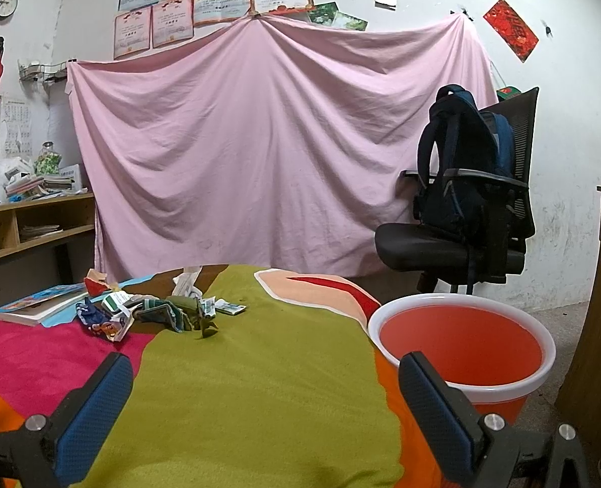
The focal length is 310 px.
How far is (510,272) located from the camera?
0.68 m

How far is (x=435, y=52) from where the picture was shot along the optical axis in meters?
1.10

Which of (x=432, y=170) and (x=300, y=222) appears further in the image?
(x=300, y=222)

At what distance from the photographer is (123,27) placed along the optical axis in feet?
3.40

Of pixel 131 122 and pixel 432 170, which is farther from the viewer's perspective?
pixel 131 122

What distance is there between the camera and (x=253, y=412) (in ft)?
0.60

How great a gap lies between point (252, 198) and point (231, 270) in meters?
0.73

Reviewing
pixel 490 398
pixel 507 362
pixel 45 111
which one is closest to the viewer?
pixel 490 398

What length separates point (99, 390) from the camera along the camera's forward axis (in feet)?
0.24

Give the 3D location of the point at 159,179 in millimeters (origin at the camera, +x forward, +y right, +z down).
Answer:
(1116, -547, -263)

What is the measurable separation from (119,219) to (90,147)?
35.3cm

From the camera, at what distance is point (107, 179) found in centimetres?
108.4

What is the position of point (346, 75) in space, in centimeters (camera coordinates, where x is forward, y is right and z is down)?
(111.1, 20.3, -68.1)

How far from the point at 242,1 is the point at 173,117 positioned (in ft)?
2.10

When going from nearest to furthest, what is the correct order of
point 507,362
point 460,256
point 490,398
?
point 490,398 < point 507,362 < point 460,256

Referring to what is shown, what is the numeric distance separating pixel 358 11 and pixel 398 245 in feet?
3.53

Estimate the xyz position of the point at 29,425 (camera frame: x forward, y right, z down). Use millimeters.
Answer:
(48, -72, 48)

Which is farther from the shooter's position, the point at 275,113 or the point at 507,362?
the point at 275,113

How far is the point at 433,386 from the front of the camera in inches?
3.39

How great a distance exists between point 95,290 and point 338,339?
379 millimetres

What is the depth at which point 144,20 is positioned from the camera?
1.04m

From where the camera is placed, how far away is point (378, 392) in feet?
0.72

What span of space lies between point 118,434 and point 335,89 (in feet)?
4.13
